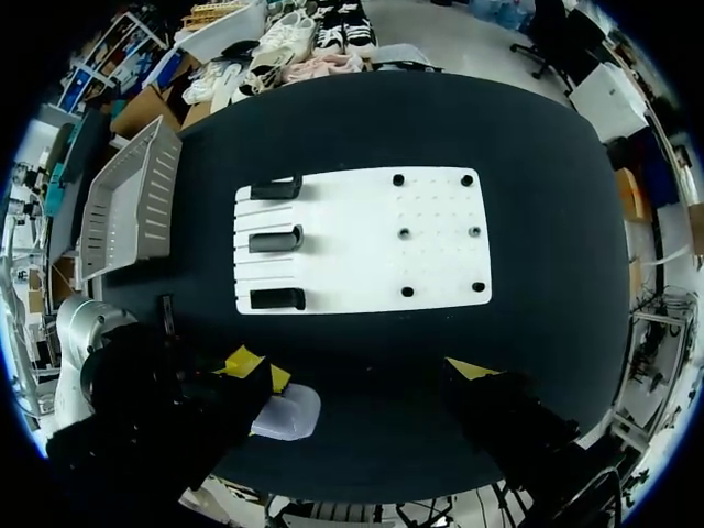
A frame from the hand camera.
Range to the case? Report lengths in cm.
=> I'd say 10.4cm.
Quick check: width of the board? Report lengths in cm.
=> Just about 15.9cm.
